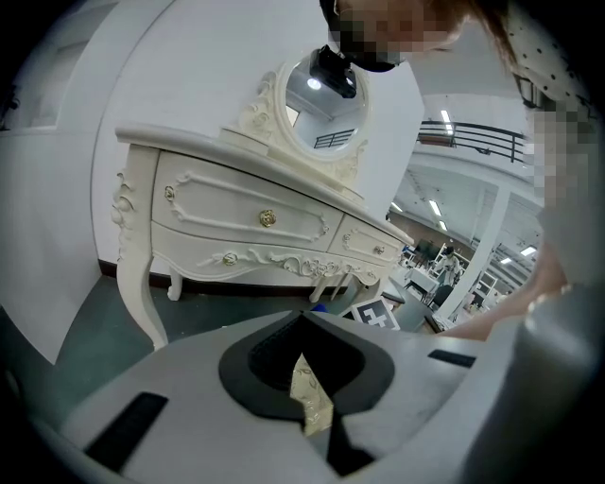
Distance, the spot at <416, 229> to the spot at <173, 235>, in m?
about 7.302 m
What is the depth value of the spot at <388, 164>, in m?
about 0.862 m
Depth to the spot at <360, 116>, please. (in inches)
about 24.6 in
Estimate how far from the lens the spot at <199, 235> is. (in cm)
about 20.8 cm
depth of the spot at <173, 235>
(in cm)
about 19.2 cm
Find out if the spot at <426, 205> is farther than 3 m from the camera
yes
